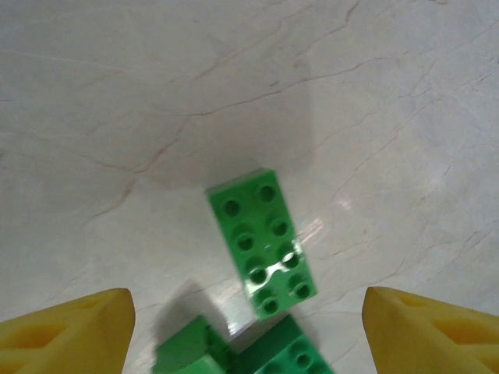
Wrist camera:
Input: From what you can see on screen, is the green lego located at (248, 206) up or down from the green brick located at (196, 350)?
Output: Up.
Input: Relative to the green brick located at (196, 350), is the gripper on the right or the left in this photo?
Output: Right.
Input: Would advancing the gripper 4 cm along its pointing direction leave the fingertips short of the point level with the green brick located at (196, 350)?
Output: No.
